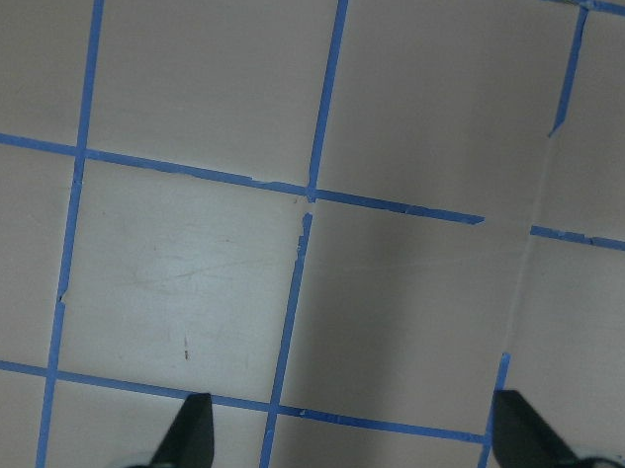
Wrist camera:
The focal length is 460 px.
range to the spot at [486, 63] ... 46 cm
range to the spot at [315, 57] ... 46 cm
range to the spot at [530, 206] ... 48 cm
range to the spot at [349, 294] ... 48 cm
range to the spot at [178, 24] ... 45 cm
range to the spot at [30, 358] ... 48 cm
